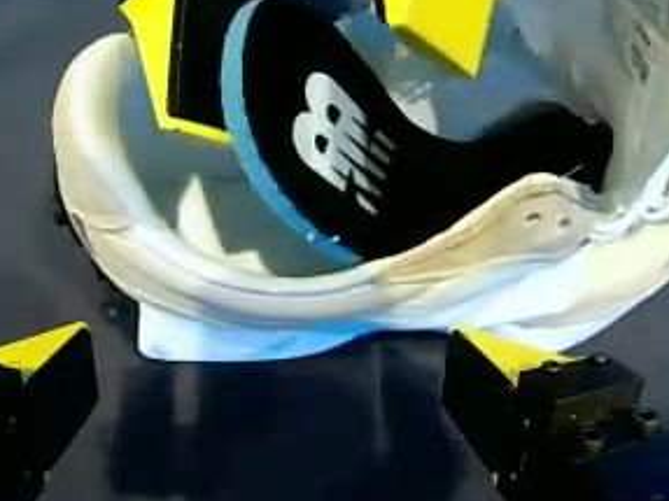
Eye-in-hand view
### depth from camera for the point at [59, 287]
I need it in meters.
That's 0.195 meters.

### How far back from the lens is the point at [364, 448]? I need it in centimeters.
Around 18.8 centimeters.

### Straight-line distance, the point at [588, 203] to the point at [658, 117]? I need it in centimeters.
I get 2.8 centimeters.

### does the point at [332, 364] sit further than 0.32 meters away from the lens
Nope

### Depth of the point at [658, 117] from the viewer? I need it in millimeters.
The depth is 94 millimeters.

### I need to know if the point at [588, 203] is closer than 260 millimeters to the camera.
Yep

